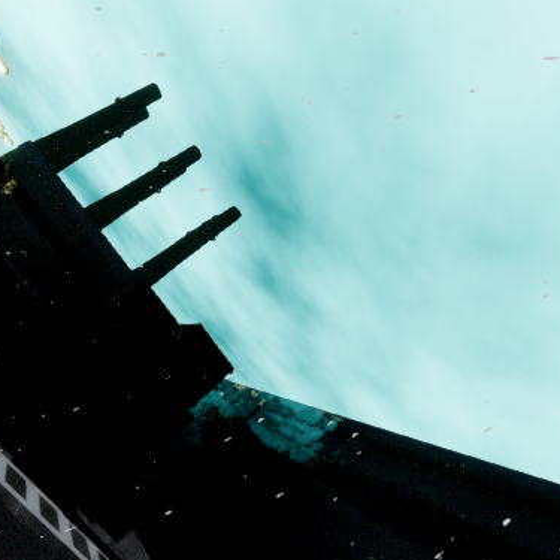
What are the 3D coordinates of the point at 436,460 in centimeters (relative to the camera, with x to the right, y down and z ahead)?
(591, 686, 1704)

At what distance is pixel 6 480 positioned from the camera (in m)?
13.0

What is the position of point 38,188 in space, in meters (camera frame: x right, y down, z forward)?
(-17.17, -6.15, 35.56)

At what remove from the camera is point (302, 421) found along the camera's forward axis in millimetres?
25460

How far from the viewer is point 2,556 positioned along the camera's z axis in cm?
887

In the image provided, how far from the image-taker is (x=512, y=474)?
14.7m

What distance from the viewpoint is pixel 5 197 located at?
113 ft

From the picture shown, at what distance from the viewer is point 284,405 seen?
27919mm

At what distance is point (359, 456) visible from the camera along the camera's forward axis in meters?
20.0

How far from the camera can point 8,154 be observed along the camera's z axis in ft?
114

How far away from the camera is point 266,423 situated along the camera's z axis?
27698 mm
